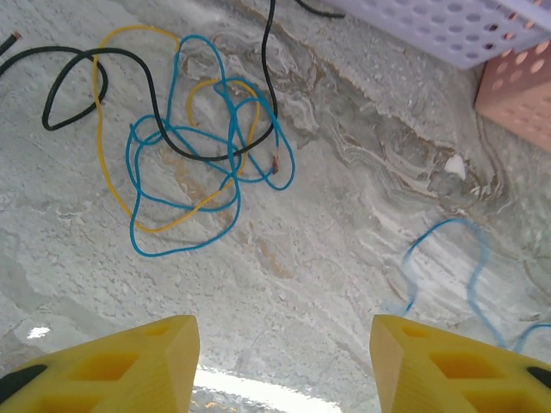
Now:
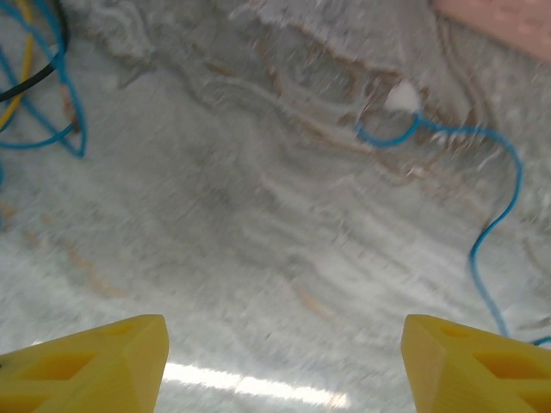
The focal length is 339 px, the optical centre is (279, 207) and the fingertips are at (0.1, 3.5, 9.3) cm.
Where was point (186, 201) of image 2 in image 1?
[330, 220]
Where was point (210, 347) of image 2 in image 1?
[336, 314]
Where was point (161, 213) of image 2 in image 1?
[315, 227]
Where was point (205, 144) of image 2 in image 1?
[342, 186]
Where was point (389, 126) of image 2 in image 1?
[446, 182]
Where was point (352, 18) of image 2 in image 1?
[428, 114]
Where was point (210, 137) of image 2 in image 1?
[345, 182]
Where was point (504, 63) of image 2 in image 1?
[515, 146]
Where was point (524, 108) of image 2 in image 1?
[526, 176]
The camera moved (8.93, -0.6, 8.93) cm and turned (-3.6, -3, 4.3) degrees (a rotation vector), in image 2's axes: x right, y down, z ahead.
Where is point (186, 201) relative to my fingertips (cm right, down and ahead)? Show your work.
Match in image 1: (330, 220)
Lens distortion: small
With the camera's turn undone = (330, 220) rotated by (3.6, 3, -4.3) degrees = (348, 194)
Parallax in x = 348 - 186 = 162 px
Pixels from centre = 348 - 279 = 69 px
Depth = (focal length * move right - pixels from centre * move ahead) / parallax = (339 * 8.93 - 69 * 8.93) / 162 = (3027.27 - 616.17) / 162 = 2411.1 / 162 = 14.9 cm
Right of the camera = (x - centre x) * depth / focal length = (186 - 279) * 14.9 / 339 = -4.1 cm
Down from the camera = (y - centre y) * depth / focal length = (201 - 207) * 14.9 / 339 = -0.3 cm
From the fingertips = (right, down, depth) - fingertips = (-4.1, -0.3, 14.9) - (0.1, 3.5, 9.3) = (-4.2, -3.8, 5.6) cm
Would closing now pinch that exact spot? no
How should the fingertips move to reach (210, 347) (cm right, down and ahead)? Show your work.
Match in image 1: (336, 314)
Lens distortion: small
With the camera's turn undone = (336, 314) rotated by (3.6, 3, -4.3) degrees = (360, 287)
Parallax in x = 360 - 210 = 150 px
Pixels from centre = 360 - 279 = 81 px
Depth = (focal length * move right - pixels from centre * move ahead) / parallax = (339 * 8.93 - 81 * 8.93) / 150 = (3027.27 - 723.33) / 150 = 2303.94 / 150 = 15.4 cm
Right of the camera = (x - centre x) * depth / focal length = (210 - 279) * 15.4 / 339 = -3.1 cm
Down from the camera = (y - centre y) * depth / focal length = (347 - 207) * 15.4 / 339 = 6.4 cm
From the fingertips = (right, down, depth) - fingertips = (-3.1, 6.4, 15.4) - (0.1, 3.5, 9.3) = (-3.2, 2.9, 6.1) cm
Would closing now pinch that exact spot? no
